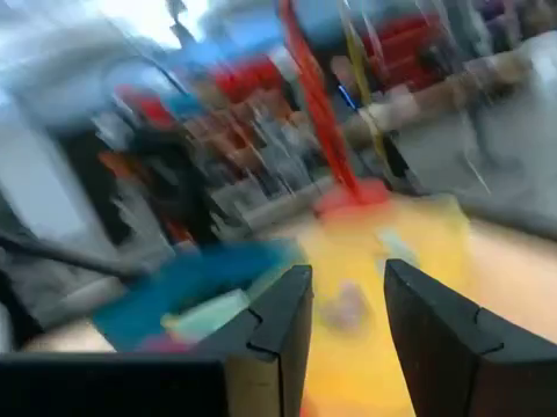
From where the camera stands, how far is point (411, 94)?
2.533 meters

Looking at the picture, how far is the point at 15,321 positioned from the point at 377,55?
140.01 inches

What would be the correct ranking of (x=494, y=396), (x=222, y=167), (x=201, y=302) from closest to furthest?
(x=494, y=396), (x=201, y=302), (x=222, y=167)

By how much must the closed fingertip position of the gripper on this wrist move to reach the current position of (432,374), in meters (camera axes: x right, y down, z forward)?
(0.010, 0.013, -0.038)

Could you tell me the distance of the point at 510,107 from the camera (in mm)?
3997

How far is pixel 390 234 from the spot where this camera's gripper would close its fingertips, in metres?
0.377

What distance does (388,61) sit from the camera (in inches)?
138.61

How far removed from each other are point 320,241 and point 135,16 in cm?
390.7

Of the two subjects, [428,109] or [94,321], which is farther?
[428,109]

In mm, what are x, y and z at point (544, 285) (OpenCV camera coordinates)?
(245, 71, 322)

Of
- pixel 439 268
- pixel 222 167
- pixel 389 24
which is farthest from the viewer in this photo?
pixel 389 24

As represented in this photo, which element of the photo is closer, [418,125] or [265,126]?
[265,126]

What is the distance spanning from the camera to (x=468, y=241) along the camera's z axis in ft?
1.456

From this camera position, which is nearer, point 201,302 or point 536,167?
point 201,302

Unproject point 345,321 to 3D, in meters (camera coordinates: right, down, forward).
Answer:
(0.073, 0.123, 0.400)

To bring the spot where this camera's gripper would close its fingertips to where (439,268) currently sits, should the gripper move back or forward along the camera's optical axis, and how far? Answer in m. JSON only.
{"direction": "forward", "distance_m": 0.309}

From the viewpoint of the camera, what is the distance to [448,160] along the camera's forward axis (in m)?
3.326

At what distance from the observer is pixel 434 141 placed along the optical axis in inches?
156.29

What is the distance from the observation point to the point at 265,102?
7.571 feet

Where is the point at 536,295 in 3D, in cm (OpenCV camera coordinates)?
(23.3, 7.9, 31.6)

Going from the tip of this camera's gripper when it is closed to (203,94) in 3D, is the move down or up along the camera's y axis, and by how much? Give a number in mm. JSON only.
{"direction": "up", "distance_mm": 702}

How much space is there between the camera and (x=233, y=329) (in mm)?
65

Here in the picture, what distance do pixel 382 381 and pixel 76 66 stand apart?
425.7 cm

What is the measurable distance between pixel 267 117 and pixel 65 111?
8.404ft

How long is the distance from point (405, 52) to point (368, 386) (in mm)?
3787

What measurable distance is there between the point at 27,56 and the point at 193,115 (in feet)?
8.044

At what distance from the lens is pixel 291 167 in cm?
239.9
